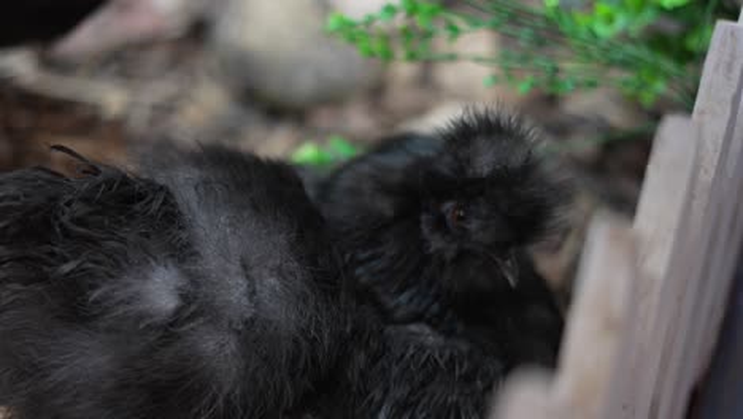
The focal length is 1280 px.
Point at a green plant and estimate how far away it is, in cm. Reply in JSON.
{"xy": [324, 153], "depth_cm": 105.4}
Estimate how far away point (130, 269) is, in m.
0.774
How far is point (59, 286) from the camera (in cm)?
77.5
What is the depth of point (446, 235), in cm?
88.9
